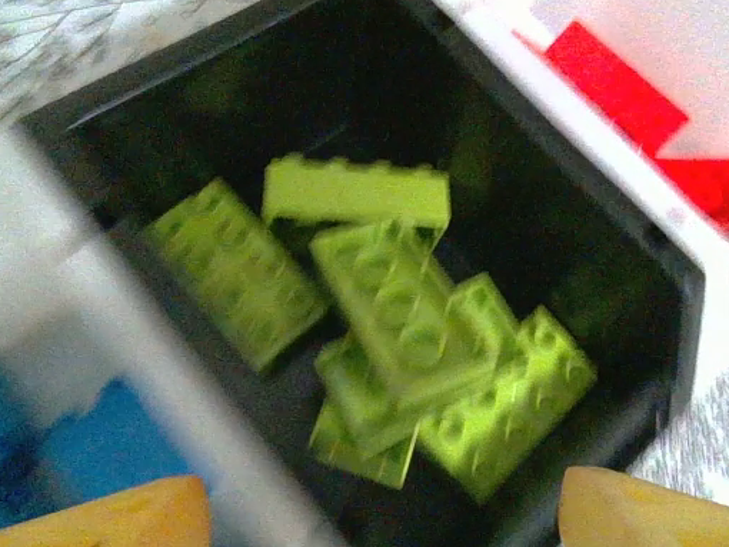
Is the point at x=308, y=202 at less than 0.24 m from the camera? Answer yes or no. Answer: Yes
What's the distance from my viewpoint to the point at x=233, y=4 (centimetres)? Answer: 25.9 cm
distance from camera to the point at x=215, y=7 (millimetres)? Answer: 257 mm
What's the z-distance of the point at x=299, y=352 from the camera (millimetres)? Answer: 198 mm
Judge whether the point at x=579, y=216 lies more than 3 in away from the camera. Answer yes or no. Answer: Yes
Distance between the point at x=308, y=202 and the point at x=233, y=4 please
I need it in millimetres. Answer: 128 mm
